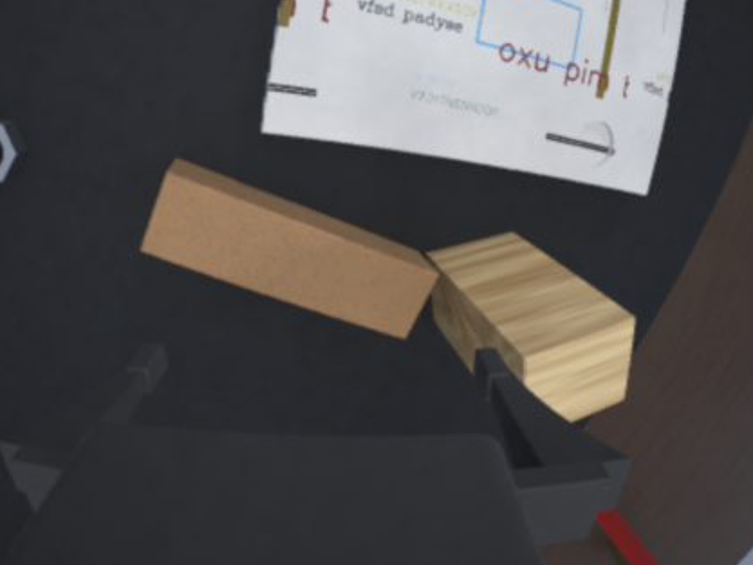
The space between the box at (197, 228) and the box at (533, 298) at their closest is 0.005 m.
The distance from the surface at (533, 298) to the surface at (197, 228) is 0.140 m.
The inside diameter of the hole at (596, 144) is 0.025 m.
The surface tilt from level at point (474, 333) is 90°.
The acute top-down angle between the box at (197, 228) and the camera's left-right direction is 26°.
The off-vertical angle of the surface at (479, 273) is 0°.
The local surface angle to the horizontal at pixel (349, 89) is 0°.
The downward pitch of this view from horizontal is 62°.
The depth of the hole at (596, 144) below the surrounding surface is 0.003 m.
